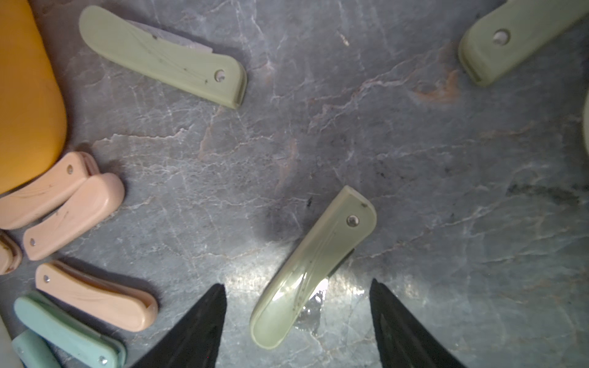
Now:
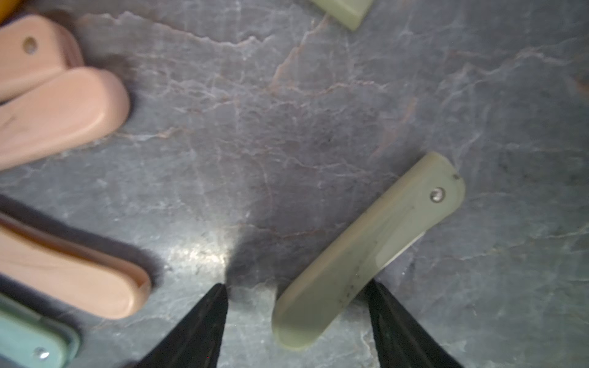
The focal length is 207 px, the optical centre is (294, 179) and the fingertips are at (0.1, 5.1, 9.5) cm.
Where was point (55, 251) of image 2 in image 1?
[98, 288]
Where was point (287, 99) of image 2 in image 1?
[211, 162]
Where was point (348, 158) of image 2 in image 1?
[261, 193]
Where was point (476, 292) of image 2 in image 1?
[395, 284]
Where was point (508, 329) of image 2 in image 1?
[439, 316]
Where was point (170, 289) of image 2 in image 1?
[170, 308]
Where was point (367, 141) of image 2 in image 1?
[270, 177]
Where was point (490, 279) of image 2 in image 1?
[404, 270]
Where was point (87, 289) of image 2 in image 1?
[119, 312]
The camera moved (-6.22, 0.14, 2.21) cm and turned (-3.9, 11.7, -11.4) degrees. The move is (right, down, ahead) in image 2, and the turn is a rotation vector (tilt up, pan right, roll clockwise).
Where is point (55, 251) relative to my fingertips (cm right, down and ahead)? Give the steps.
In image 1: (98, 288)
Lens distortion: small
With the camera's turn undone = (98, 288) rotated by (3.9, -11.7, 11.4) degrees = (-17, 243)
Parallax in x = -17 − 55 = -72 px
Pixels from centre = -17 − 294 = -311 px
Depth = (focal length × move right − pixels from centre × move ahead) / parallax = (207 × (-6.22) − (-311) × 2.21) / (-72) = (-1287.54 − (-687.31)) / (-72) = -600.23 / (-72) = 8.3 cm
Right of the camera ≈ -9.7 cm
Down from the camera ≈ 2.7 cm
From the fingertips = (right, down, depth) − fingertips = (-9.7, 2.7, 8.3) − (0.1, 5.1, 9.5) = (-9.8, -2.4, -1.2) cm
Would closing now pinch that exact spot? no
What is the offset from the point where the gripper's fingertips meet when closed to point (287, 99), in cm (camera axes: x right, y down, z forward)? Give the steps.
In image 1: (211, 162)
Lens distortion: small
With the camera's turn undone = (211, 162) rotated by (3.9, -11.7, 11.4) degrees = (163, 122)
Parallax in x = 163 − 287 = -124 px
Pixels from centre = 163 − 294 = -131 px
Depth = (focal length × move right − pixels from centre × move ahead) / parallax = (207 × (-6.22) − (-131) × 2.21) / (-124) = (-1287.54 − (-289.51)) / (-124) = -998.03 / (-124) = 8.0 cm
Right of the camera ≈ -0.3 cm
Down from the camera ≈ -2.9 cm
From the fingertips = (right, down, depth) − fingertips = (-0.3, -2.9, 8.0) − (0.1, 5.1, 9.5) = (-0.4, -8.0, -1.5) cm
Would closing now pinch that exact spot? no
